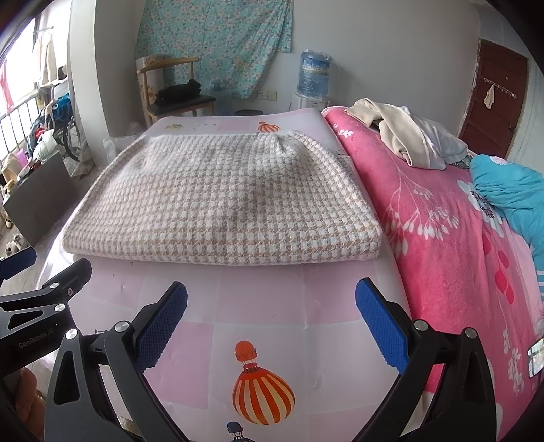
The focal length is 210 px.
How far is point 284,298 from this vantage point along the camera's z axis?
21.9 cm

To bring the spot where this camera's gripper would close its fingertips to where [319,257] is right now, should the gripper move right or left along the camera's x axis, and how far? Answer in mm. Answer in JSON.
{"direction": "right", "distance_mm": 51}

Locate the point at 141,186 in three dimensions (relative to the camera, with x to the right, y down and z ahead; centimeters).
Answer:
(-18.4, -5.6, 25.5)

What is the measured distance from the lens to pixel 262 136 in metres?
0.372

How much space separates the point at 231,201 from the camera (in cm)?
23.5

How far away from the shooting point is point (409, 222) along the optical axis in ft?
0.886

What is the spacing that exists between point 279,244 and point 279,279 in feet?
0.148

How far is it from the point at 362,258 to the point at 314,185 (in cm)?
12.3

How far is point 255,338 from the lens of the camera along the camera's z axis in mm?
188

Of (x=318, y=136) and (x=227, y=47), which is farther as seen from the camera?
(x=227, y=47)

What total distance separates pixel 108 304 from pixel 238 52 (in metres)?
1.794

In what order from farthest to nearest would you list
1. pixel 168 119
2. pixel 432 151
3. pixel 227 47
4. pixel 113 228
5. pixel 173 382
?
pixel 227 47, pixel 168 119, pixel 432 151, pixel 113 228, pixel 173 382

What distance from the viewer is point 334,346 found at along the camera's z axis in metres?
0.182

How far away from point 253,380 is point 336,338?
0.308ft

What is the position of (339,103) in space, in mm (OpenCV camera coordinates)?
(620, -1091, 1565)

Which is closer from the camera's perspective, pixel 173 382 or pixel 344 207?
pixel 173 382

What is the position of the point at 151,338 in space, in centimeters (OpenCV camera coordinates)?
(-4.7, 4.5, 6.4)

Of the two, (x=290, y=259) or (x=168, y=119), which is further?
(x=168, y=119)

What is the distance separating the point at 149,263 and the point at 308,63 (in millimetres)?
1618

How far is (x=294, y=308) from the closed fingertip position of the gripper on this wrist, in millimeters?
101

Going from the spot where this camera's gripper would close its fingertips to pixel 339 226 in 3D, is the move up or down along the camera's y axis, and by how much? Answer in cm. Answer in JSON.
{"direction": "up", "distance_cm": 3.6}

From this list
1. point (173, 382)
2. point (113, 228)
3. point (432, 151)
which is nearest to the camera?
point (173, 382)

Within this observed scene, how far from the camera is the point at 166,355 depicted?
16.6cm

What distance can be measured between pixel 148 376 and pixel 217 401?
7.7cm

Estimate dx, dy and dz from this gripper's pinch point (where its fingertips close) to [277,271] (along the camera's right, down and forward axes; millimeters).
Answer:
(7, 17, 111)

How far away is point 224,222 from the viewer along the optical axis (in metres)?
0.221

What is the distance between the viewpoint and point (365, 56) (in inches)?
47.98
